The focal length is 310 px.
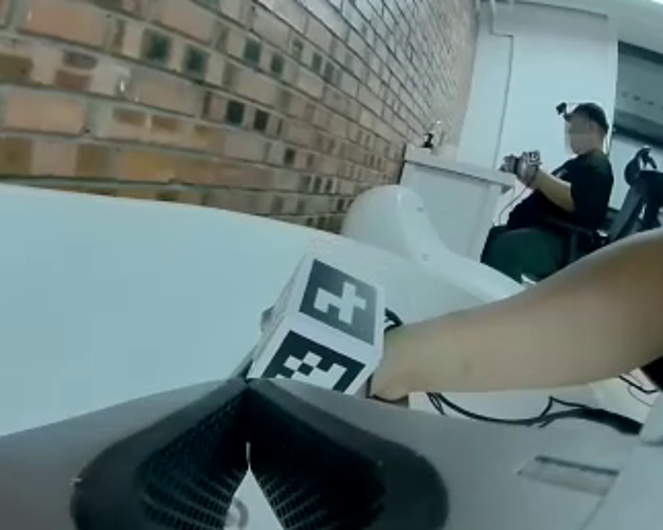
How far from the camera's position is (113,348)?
1.212ft

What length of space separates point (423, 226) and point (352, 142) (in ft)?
1.120

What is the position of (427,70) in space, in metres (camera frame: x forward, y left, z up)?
(1.396, -0.528, 0.919)

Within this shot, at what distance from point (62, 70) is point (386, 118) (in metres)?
1.081

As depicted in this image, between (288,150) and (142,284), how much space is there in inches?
17.76

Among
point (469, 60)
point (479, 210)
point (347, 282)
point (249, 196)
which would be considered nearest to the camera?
point (347, 282)

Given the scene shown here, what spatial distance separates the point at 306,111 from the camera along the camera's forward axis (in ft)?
2.235

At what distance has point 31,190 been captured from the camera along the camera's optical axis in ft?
0.748

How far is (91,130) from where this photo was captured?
290 mm

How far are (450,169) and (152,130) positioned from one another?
1.270 m

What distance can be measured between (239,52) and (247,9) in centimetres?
8.2

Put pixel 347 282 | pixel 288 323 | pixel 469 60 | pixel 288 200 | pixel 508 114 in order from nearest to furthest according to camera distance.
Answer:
pixel 288 323 < pixel 347 282 < pixel 288 200 < pixel 469 60 < pixel 508 114

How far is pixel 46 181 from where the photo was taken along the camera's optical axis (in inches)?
10.43

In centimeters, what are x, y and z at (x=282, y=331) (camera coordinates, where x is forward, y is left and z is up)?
(17.5, 2.6, -3.8)

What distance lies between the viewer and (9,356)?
238mm

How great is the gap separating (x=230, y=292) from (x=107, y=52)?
409 mm

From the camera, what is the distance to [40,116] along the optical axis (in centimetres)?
22.5

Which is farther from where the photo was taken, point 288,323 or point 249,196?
point 249,196

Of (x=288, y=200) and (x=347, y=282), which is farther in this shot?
(x=288, y=200)

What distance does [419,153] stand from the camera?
1396 millimetres

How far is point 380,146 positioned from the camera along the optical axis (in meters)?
1.155

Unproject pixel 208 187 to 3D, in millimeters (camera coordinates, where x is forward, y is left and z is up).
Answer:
(516, 218, 138)

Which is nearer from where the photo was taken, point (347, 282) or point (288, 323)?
point (288, 323)
